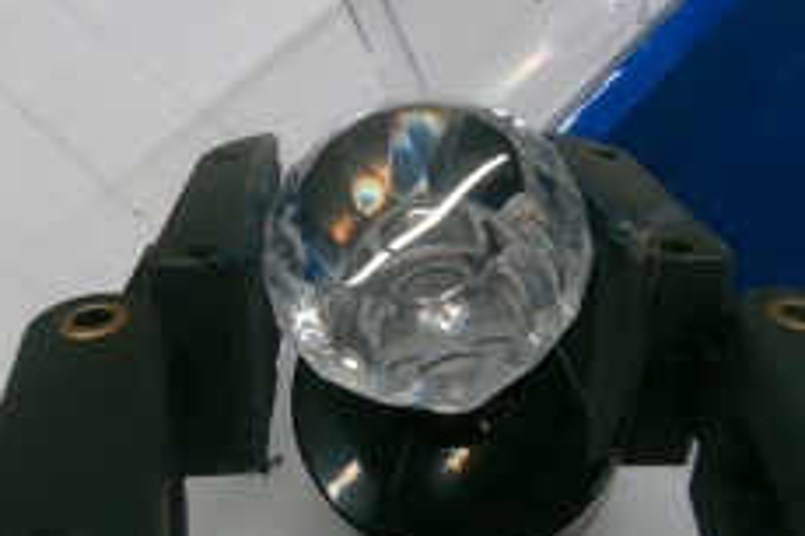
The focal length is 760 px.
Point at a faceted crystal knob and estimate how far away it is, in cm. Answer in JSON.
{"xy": [428, 239], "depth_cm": 9.3}
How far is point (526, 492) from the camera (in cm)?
10.7
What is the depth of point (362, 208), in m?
0.096
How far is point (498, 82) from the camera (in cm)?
18.7
